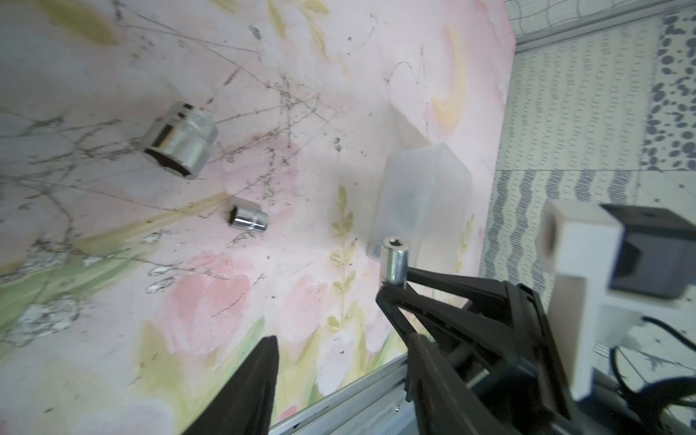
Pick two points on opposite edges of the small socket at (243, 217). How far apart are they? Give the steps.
Physical size ≈ 2.7 cm
Endpoints: (230, 215), (267, 223)
Size in pixels = √((267 - 230)² + (223 - 215)²) = 38 px
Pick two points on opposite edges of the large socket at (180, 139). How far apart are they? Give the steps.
Physical size ≈ 4.0 cm
Endpoints: (164, 168), (198, 108)
Size in pixels = √((198 - 164)² + (168 - 108)²) = 69 px
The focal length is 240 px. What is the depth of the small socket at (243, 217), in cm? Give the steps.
Depth = focal length · physical size / size in pixels = 240 · 2.7 / 38 = 17.1 cm
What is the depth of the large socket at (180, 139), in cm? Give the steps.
Depth = focal length · physical size / size in pixels = 240 · 4.0 / 69 = 13.9 cm
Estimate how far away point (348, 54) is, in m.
0.249
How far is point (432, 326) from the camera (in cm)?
17.8
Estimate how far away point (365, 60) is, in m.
0.267
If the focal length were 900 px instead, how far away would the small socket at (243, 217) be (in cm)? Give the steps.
Depth = focal length · physical size / size in pixels = 900 · 2.7 / 38 = 63.9 cm
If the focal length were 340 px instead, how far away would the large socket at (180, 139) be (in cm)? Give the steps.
Depth = focal length · physical size / size in pixels = 340 · 4.0 / 69 = 19.7 cm
